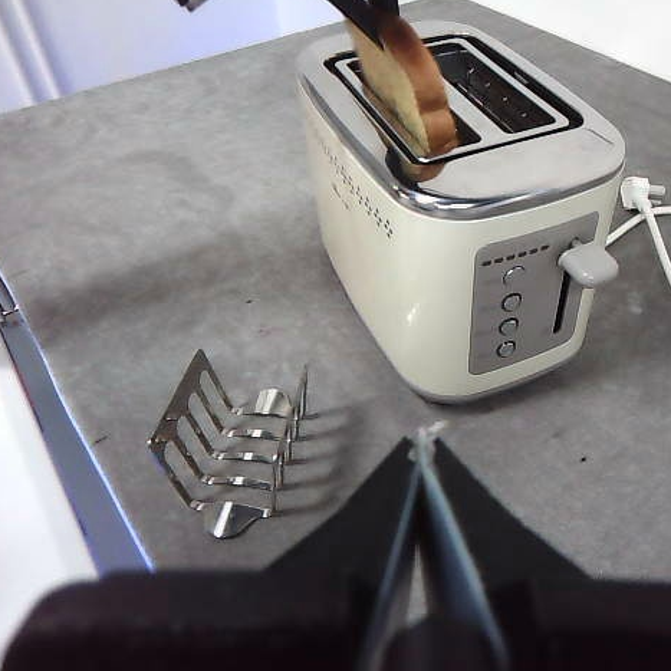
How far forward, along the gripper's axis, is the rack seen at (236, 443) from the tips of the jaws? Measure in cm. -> I'd say 27.0cm.
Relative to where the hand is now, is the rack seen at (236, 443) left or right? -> It's left for the rack seen at (236, 443).
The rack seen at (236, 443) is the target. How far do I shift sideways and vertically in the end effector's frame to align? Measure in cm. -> Go 13.4cm to the left and 16.5cm down.
